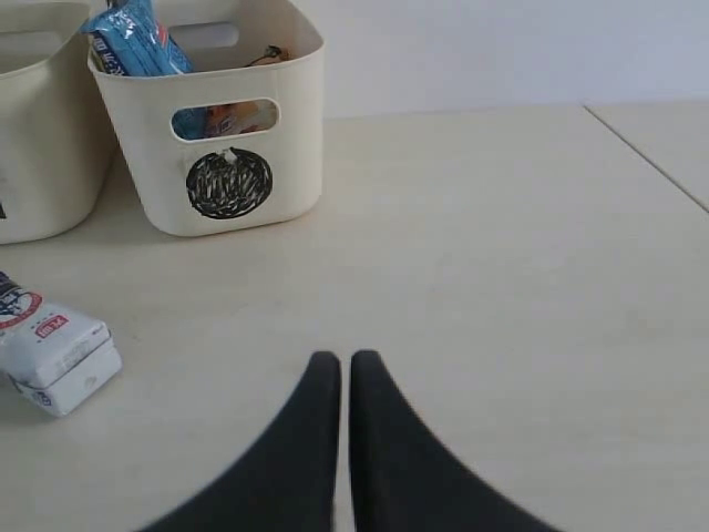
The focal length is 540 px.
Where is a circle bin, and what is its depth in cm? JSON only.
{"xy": [281, 157], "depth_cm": 43.9}
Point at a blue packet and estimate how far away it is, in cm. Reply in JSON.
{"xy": [131, 44], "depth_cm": 41.7}
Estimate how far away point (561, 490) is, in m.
0.283
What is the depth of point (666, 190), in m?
0.516
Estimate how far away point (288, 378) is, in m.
0.345
